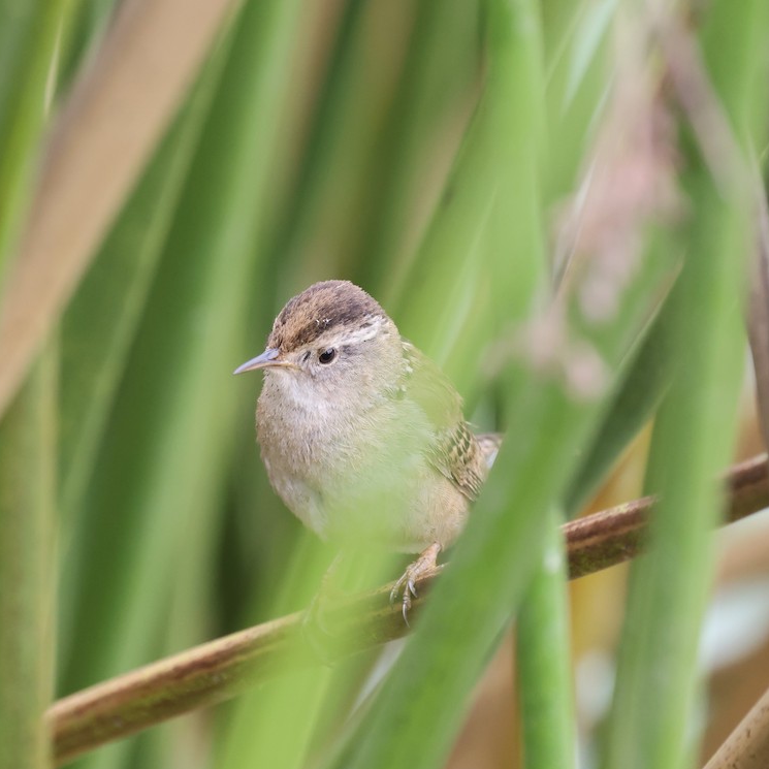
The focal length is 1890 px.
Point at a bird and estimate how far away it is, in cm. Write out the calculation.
Position in the image: (365, 431)
Endpoints: (293, 297), (435, 568)
Span in the image = sqrt((435 - 293)^2 + (568 - 297)^2) = 306 px
True span ≈ 5.2 cm
Distance from the camera = focal length * true span / span in the image = 1890 * 5.2 / 306 = 32.1 cm
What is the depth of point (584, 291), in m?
0.192
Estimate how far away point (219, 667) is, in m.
0.253
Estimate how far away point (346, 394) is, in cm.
32.7
